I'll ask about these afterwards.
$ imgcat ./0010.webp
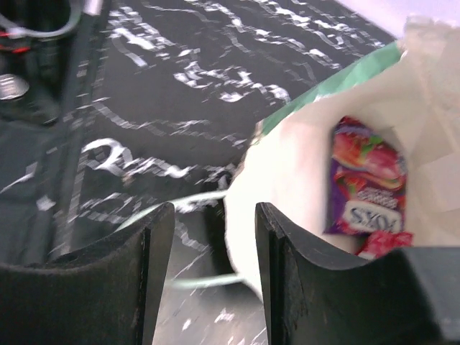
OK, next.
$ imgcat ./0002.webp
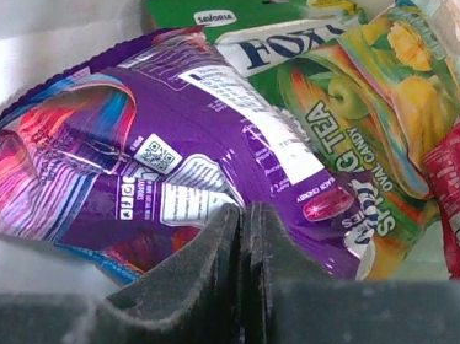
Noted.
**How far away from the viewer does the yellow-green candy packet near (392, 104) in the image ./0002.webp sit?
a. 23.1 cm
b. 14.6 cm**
a

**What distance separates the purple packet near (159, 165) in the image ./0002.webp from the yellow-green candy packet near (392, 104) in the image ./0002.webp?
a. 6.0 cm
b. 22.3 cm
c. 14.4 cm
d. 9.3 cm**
c

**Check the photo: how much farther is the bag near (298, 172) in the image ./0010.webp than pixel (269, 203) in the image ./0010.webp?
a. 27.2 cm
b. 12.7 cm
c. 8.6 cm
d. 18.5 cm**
d

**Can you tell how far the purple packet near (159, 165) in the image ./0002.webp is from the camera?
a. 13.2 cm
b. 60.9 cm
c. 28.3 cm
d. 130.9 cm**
a

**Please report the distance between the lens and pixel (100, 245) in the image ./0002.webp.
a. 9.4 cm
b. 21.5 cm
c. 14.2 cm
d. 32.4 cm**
c

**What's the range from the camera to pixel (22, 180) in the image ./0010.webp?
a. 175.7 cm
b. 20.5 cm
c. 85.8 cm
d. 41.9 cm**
b

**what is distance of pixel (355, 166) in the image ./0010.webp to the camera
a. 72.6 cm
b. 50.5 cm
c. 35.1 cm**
c

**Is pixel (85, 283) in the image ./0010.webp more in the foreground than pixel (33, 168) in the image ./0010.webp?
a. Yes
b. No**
a

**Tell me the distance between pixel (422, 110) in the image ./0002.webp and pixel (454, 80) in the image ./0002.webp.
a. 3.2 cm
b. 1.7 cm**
a

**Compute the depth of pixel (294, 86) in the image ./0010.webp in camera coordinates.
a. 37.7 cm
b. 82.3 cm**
a

